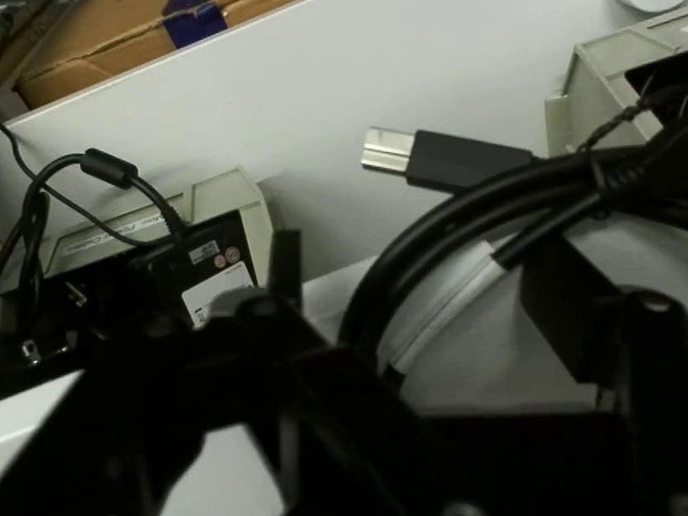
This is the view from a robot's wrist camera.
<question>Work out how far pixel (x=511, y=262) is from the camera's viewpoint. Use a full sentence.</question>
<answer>The distance from the camera to pixel (x=511, y=262) is 6.2 inches.</answer>
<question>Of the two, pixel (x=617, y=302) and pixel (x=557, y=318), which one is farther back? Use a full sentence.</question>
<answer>Between pixel (x=617, y=302) and pixel (x=557, y=318), the more distant from the lens is pixel (x=557, y=318).</answer>
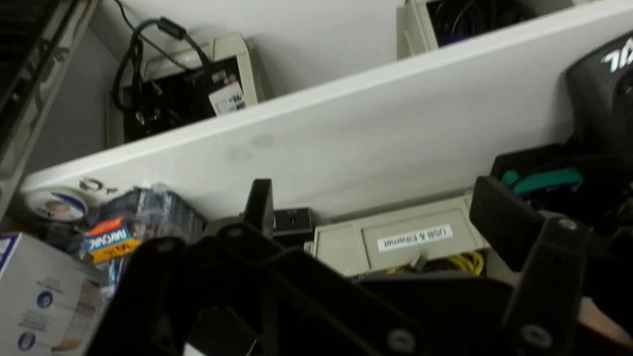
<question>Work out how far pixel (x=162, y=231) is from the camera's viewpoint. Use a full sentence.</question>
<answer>The distance from the camera to pixel (x=162, y=231) is 13.6 inches.</answer>
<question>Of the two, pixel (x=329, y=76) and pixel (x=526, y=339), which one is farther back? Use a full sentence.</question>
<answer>Between pixel (x=329, y=76) and pixel (x=526, y=339), the more distant from the lens is pixel (x=329, y=76).</answer>
